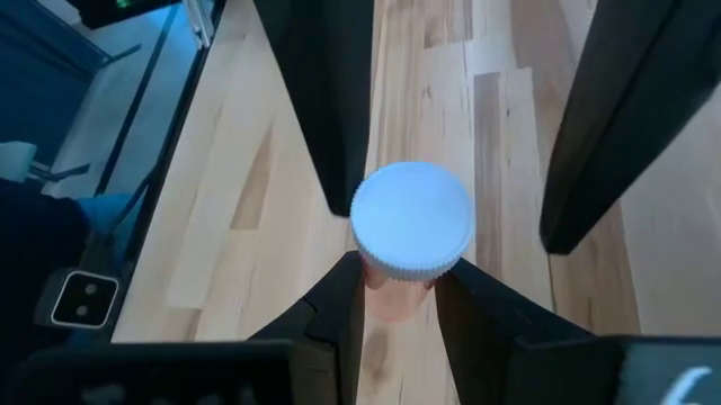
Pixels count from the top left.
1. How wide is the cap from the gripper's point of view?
Approx. 0.025m.
